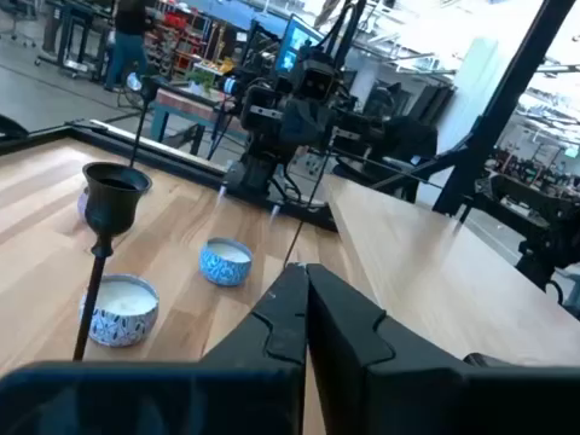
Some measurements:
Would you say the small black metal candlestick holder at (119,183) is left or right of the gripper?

Left.

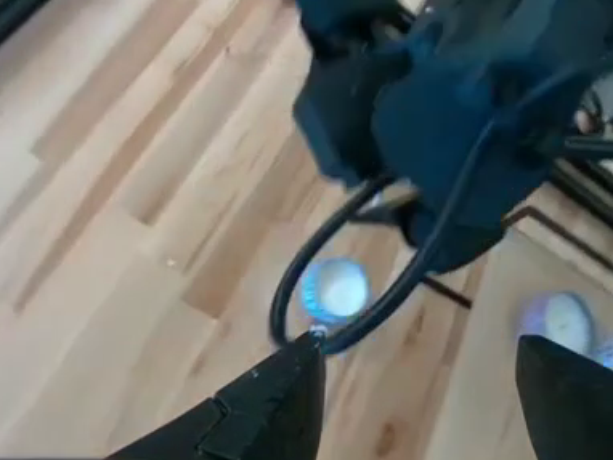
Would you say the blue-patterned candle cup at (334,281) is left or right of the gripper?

Left.

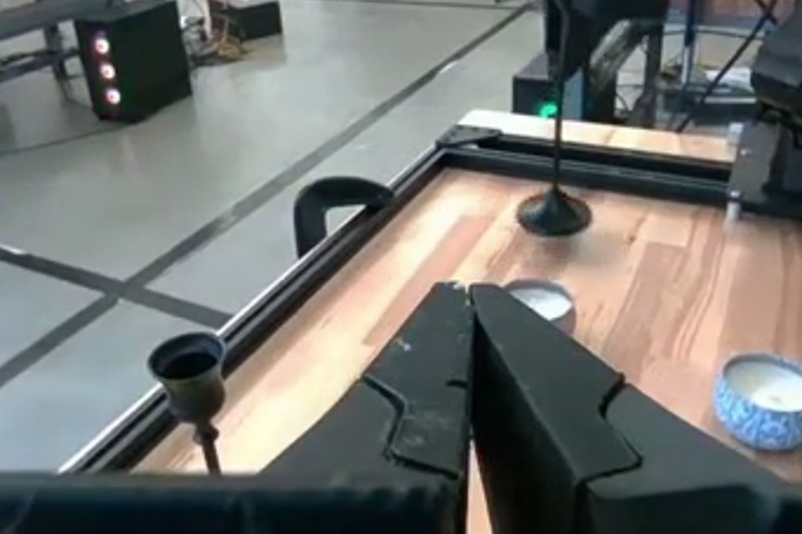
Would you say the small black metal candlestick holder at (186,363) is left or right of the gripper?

Left.

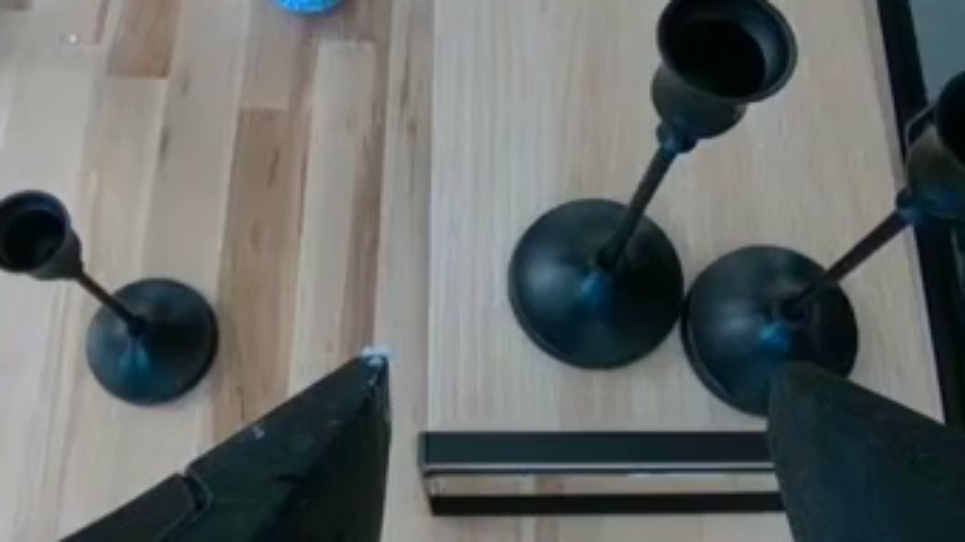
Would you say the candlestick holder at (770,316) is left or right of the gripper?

Right.

